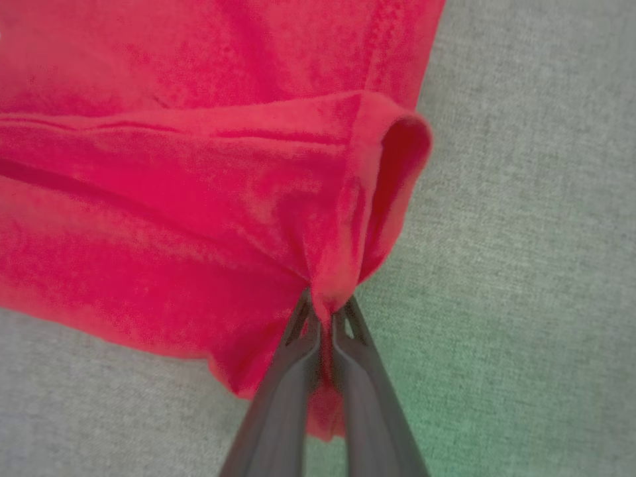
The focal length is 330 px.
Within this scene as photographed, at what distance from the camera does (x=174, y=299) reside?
0.10 metres

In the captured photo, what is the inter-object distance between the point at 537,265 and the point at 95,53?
0.16m

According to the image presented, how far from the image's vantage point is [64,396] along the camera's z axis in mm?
107

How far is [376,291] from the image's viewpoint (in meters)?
0.11

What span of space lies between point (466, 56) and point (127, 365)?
0.520 feet

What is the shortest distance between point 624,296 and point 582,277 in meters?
0.02

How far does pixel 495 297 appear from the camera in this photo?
107 mm

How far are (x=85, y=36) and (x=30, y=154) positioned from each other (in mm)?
44

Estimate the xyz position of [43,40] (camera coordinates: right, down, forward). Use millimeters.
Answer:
(-92, -66, 106)

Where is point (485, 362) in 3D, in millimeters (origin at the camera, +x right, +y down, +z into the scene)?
(55, 41, 106)

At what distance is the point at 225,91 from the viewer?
0.11 m

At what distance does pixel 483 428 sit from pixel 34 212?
0.16 metres

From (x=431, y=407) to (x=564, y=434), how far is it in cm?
4.5

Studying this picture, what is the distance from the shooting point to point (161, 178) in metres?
0.10

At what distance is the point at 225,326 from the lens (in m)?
0.10

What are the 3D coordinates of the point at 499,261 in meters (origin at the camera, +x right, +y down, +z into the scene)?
(0.061, 0.008, 0.108)

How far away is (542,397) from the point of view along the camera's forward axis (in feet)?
0.34

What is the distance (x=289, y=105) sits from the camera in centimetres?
9.9
